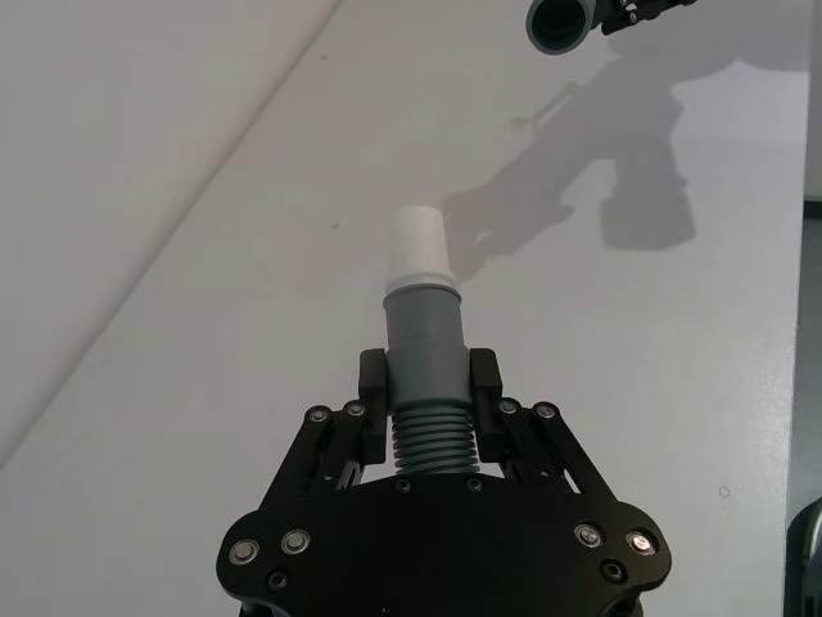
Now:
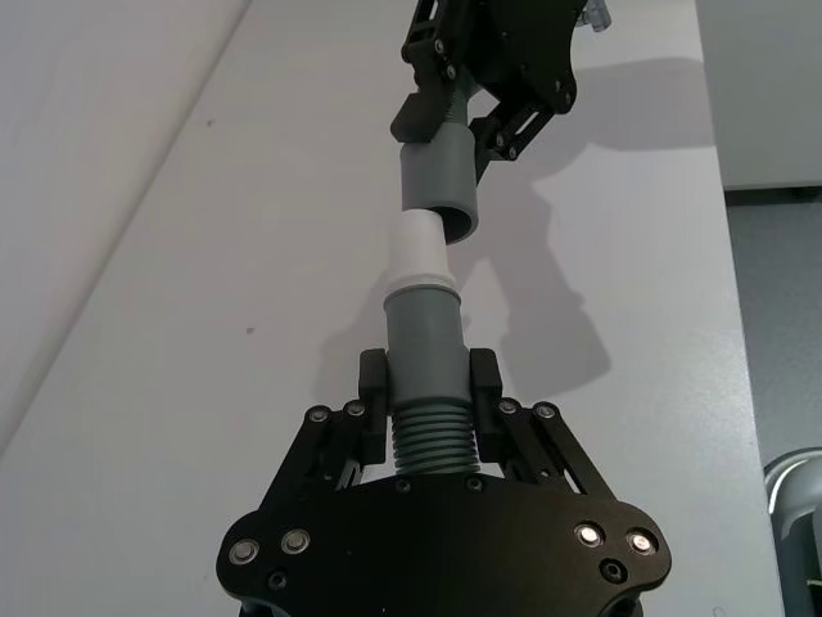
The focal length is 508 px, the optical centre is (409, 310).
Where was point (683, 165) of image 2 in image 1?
[770, 117]
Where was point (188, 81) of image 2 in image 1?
[309, 18]
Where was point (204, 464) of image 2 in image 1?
[284, 318]
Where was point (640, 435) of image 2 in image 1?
[677, 341]
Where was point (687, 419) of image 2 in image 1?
[727, 334]
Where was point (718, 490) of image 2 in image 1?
[746, 395]
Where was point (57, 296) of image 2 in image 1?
[183, 178]
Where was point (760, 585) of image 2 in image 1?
[771, 475]
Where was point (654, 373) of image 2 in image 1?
[701, 292]
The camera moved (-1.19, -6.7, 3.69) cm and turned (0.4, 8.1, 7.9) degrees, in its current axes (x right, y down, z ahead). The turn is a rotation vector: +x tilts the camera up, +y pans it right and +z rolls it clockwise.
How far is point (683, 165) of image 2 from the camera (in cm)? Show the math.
Same point in image 1: (770, 117)
Lens distortion: small
Corrected for the turn = (770, 117) rotated by (-0.4, -8.1, -7.9) degrees = (644, 97)
Disparity in y = 97 - 165 = -68 px
Pixels from centre = 97 - 310 = -213 px
Depth = (focal length · move down - pixels from centre · move ahead) / disparity = (508 · (-6.7) - (-213) · 3.69) / (-68) = (-3403.6 - (-785.97)) / (-68) = -2617.63 / (-68) = 38.5 cm
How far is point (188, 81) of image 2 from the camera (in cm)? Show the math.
Same point in image 1: (309, 18)
Lens distortion: small
Corrected for the turn = (309, 18) rotated by (-0.4, -8.1, -7.9) degrees = (191, 32)
Disparity in y = 32 - 81 = -49 px
Pixels from centre = 32 - 310 = -278 px
Depth = (focal length · move down - pixels from centre · move ahead) / disparity = (508 · (-6.7) - (-278) · 3.69) / (-49) = (-3403.6 - (-1025.82)) / (-49) = -2377.78 / (-49) = 48.5 cm
